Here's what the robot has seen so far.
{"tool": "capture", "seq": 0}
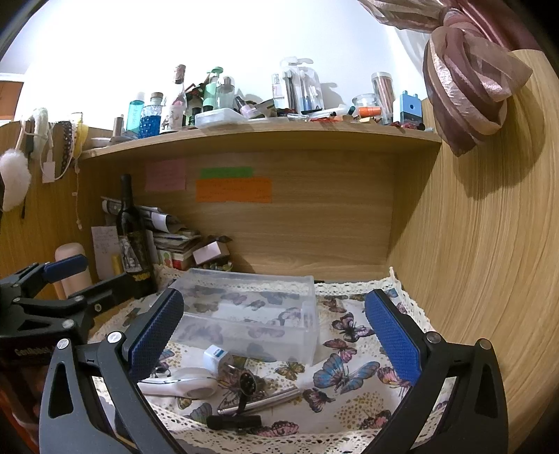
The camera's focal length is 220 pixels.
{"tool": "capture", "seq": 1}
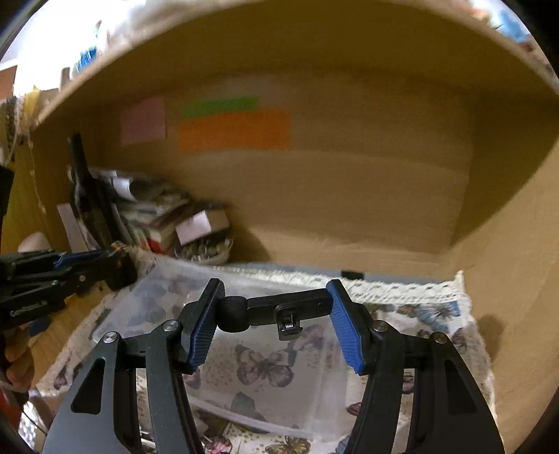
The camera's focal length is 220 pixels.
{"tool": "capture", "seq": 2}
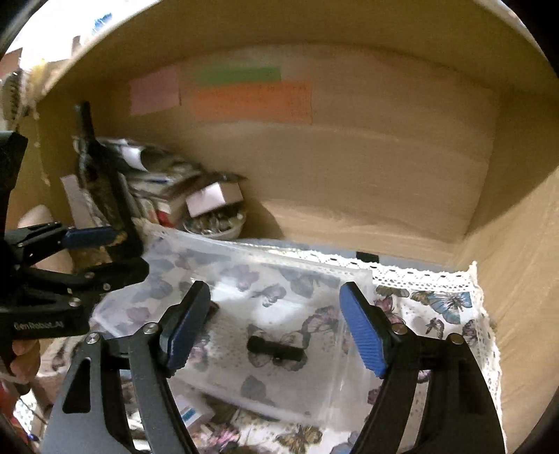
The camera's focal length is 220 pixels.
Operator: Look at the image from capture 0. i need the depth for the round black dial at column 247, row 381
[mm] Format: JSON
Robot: {"value_mm": 234}
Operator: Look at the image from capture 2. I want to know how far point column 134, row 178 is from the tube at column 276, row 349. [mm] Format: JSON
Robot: {"value_mm": 328}
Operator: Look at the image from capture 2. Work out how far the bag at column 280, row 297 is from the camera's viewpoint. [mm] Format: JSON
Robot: {"value_mm": 276}
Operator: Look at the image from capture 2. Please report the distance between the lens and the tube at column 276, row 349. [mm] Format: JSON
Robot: {"value_mm": 202}
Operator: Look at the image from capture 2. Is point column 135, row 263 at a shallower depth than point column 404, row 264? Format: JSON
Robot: {"value": true}
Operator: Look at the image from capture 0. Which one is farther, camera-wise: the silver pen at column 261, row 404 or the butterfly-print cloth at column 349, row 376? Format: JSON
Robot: {"value": "butterfly-print cloth"}
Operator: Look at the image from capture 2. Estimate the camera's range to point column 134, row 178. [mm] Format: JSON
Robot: {"value_mm": 295}
